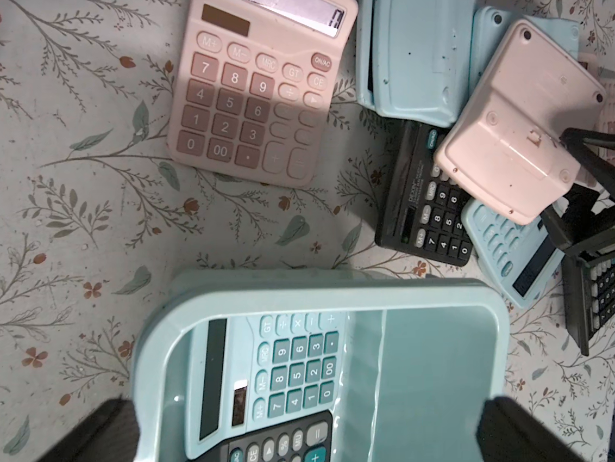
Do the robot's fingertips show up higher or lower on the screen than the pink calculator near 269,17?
The robot's fingertips are lower in the image.

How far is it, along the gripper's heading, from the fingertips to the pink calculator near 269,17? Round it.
23 cm along the approach axis.

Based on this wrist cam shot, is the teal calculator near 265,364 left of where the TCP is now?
Yes.

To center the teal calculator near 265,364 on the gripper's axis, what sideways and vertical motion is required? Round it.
It's 3 cm left and 14 cm down.

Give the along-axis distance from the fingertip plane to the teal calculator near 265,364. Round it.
I'd say 14 cm.

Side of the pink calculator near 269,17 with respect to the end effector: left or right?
Confirmed: left.

